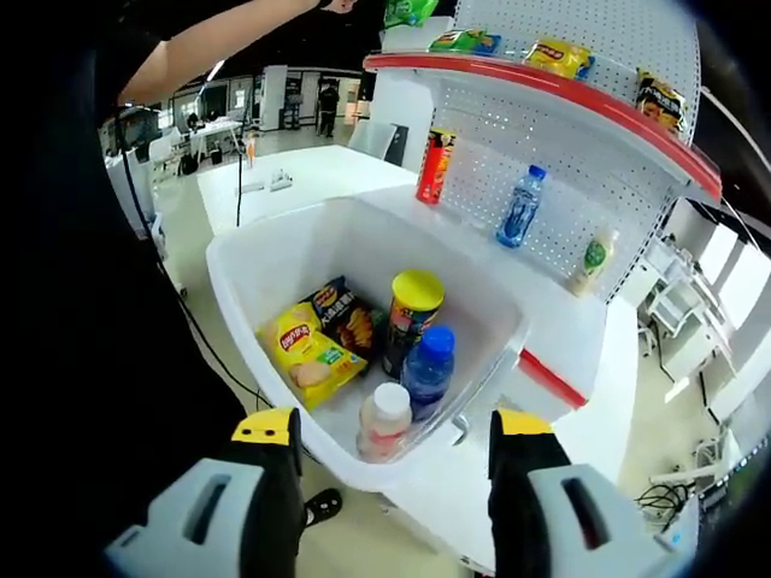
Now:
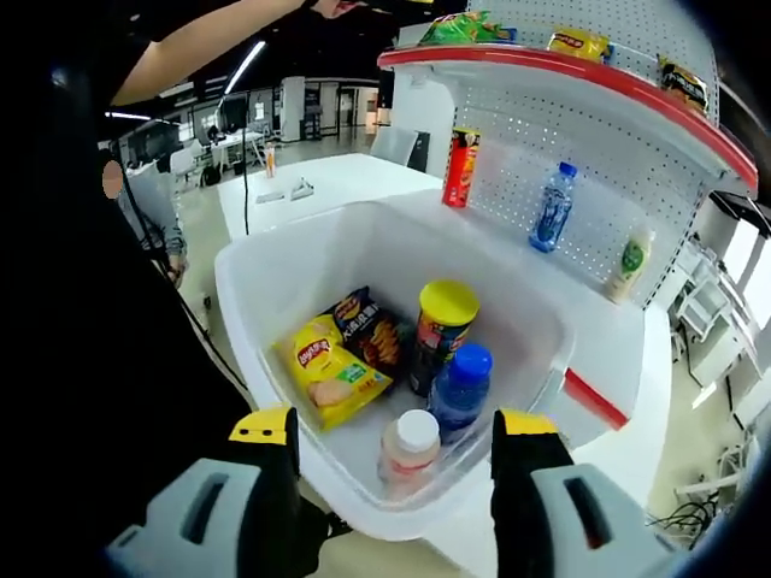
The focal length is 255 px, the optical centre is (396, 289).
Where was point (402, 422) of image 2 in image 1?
[377, 393]
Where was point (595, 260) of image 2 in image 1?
[561, 256]
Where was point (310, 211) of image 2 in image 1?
[292, 205]
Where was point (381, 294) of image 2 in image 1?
[356, 283]
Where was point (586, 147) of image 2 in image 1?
[556, 151]
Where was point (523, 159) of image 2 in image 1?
[495, 160]
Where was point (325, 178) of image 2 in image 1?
[304, 170]
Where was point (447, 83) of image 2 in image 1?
[428, 84]
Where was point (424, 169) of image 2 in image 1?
[400, 162]
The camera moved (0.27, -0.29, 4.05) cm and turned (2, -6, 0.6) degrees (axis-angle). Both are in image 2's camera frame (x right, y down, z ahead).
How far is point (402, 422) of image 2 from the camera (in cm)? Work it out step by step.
Match in image 1: (377, 393)
Lens distortion: too large to triangulate
Estimated depth ≈ 20.9 cm
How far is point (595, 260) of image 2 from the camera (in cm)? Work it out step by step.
Match in image 1: (561, 256)
Lens distortion: too large to triangulate
Estimated depth ≈ 46.6 cm
